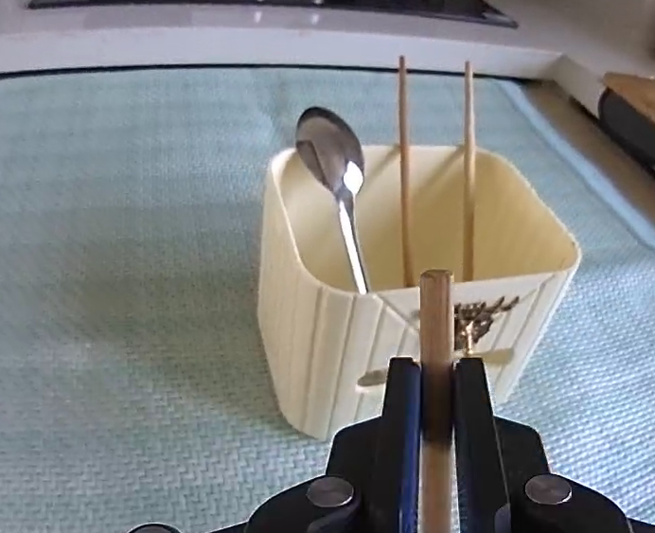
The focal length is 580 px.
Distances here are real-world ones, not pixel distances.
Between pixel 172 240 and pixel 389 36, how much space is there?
0.443m

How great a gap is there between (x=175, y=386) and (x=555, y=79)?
750mm

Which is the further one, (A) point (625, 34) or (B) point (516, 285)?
(A) point (625, 34)

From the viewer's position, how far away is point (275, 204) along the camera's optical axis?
315 mm

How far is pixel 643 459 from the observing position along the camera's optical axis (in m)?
0.352

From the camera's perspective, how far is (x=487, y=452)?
8.8 cm

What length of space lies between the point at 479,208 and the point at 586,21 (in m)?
0.887

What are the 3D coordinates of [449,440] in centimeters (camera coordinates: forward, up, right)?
(11.7, -3.7, 2.4)

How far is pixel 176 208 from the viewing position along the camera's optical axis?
1.628ft

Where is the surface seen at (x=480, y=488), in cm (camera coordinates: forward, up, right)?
(8.0, -3.3, 2.1)

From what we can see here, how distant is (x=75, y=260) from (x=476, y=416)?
1.323ft

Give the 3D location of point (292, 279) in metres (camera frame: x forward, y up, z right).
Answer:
(0.290, -0.007, -0.017)

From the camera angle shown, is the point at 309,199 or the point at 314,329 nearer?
the point at 314,329

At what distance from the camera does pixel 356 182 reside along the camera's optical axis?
355mm

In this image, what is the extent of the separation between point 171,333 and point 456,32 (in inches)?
24.94

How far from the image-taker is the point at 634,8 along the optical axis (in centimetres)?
90.7

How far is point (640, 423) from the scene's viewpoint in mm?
377

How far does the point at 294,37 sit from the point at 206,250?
14.59 inches

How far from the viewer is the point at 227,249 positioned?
1.534 ft

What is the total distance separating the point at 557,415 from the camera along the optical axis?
373mm

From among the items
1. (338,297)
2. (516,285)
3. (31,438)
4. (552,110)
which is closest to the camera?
(338,297)

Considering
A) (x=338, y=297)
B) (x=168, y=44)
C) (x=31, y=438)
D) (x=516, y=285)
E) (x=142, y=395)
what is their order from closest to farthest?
(x=338, y=297), (x=516, y=285), (x=31, y=438), (x=142, y=395), (x=168, y=44)

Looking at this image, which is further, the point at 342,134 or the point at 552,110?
the point at 552,110
